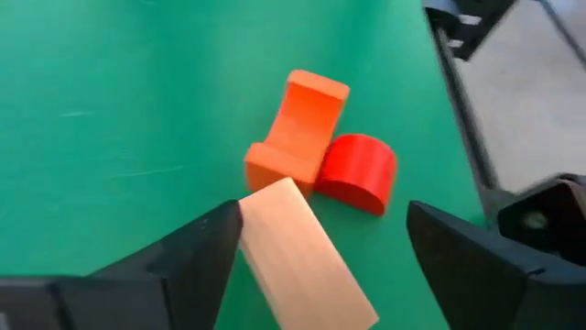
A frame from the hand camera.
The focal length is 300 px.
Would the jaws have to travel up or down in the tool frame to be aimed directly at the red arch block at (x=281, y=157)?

Up

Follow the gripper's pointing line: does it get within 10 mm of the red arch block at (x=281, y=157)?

No

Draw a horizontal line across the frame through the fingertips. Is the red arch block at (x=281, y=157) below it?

No

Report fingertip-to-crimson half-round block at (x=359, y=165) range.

29 mm

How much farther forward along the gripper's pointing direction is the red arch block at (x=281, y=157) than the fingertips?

10 mm

